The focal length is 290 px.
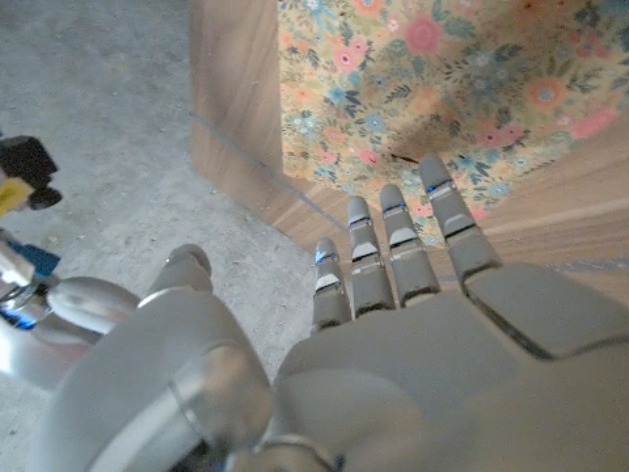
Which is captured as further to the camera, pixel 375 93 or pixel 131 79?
pixel 131 79

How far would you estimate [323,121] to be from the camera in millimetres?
288

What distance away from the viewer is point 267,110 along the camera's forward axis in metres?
0.367

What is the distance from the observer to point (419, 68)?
203mm

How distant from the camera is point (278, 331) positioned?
0.686 metres

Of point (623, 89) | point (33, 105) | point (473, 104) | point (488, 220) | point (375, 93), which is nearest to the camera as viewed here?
point (623, 89)

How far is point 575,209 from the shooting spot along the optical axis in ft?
0.815

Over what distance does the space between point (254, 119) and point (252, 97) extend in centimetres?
3.6

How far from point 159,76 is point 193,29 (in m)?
0.431

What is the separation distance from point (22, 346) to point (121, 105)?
0.587 meters

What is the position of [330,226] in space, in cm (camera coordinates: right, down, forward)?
(3.2, -1.6, 54.4)

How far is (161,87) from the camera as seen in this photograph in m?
0.674

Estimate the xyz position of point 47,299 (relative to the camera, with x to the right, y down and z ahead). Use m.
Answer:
(-0.171, 0.038, 0.196)

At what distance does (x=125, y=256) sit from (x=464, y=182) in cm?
61.6

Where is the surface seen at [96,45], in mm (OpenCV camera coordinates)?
(-451, -363, 640)

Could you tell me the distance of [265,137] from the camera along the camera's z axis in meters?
0.417

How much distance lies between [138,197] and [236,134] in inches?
12.02

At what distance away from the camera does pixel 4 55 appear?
22.96 inches

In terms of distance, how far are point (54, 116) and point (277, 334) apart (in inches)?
23.61

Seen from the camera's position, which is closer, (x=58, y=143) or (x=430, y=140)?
(x=430, y=140)

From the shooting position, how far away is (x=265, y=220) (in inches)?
27.99

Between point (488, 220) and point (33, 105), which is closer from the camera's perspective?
point (488, 220)

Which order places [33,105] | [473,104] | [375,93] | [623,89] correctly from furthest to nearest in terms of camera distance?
[33,105]
[375,93]
[473,104]
[623,89]
